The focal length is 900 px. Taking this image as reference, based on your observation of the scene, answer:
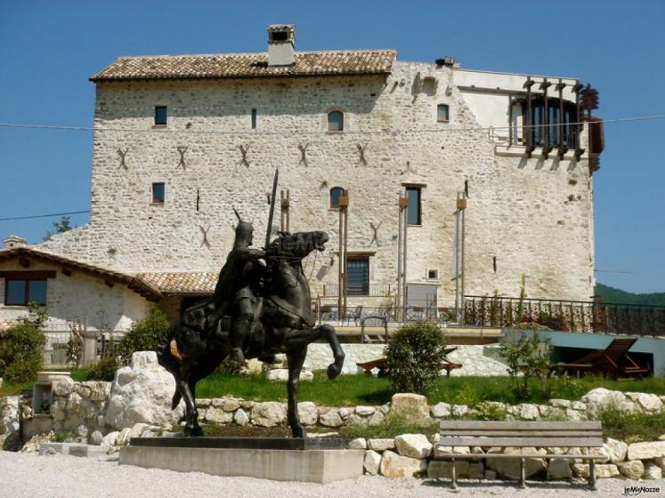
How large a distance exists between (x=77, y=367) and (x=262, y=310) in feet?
47.2

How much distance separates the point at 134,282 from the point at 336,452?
2074 cm

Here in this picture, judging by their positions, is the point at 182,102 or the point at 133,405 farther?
the point at 182,102

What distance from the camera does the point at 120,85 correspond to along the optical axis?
124 feet

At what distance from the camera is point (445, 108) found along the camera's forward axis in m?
37.6

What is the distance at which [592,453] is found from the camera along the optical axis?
41.7 ft

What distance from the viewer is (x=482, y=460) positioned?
511 inches

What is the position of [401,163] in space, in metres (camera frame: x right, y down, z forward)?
(2.85, -3.53, 36.94)

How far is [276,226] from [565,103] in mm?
13582

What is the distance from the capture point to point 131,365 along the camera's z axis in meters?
18.8

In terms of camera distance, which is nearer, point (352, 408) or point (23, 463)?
point (23, 463)

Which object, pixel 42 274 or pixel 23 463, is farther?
pixel 42 274

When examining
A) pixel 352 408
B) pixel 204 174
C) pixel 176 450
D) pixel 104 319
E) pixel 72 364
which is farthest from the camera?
pixel 204 174

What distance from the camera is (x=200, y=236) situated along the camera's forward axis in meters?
37.0

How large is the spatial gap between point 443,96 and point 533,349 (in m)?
20.3

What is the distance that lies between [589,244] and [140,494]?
98.1 feet

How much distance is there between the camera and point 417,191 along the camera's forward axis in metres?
37.1

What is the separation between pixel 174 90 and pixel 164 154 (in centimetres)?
271

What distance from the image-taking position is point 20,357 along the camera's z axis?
23.8 meters

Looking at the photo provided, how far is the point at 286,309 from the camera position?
501 inches

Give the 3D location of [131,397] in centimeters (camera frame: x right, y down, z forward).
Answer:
(-396, 292, 1772)

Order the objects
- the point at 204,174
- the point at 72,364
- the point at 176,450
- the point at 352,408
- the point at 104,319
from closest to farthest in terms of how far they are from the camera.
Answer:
the point at 176,450, the point at 352,408, the point at 72,364, the point at 104,319, the point at 204,174

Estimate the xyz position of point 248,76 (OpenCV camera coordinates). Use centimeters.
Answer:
(-343, -706, 3688)
